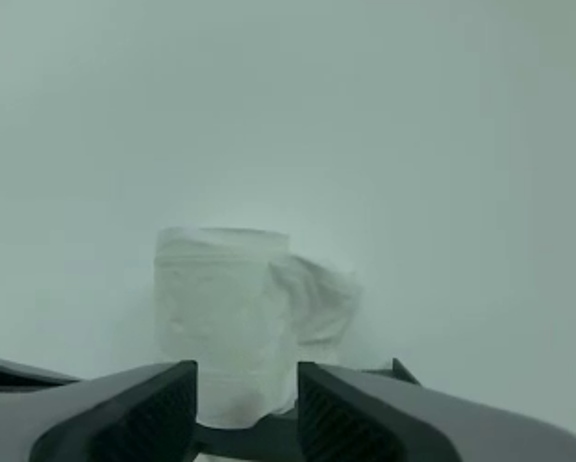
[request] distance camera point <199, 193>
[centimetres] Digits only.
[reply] 24.2
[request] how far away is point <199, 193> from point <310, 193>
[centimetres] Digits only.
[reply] 9.9
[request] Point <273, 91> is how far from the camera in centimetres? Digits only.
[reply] 25.3
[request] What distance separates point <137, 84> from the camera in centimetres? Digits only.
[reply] 27.3
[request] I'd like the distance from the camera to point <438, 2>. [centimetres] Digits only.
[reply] 25.6
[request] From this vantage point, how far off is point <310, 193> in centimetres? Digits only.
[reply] 23.4
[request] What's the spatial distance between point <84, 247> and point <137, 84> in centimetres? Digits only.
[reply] 19.7
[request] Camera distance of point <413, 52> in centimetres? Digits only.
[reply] 24.8
